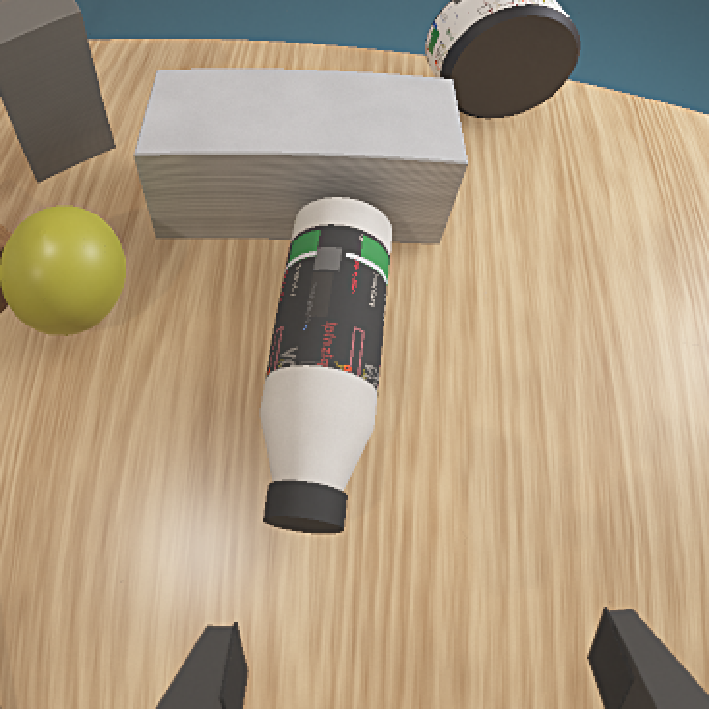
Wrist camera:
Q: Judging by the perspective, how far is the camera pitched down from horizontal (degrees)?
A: 64
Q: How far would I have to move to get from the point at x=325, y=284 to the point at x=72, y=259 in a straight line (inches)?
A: 4.0
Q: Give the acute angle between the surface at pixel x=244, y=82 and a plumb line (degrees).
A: 90
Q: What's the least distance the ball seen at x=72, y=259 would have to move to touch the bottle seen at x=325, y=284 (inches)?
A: 2.7
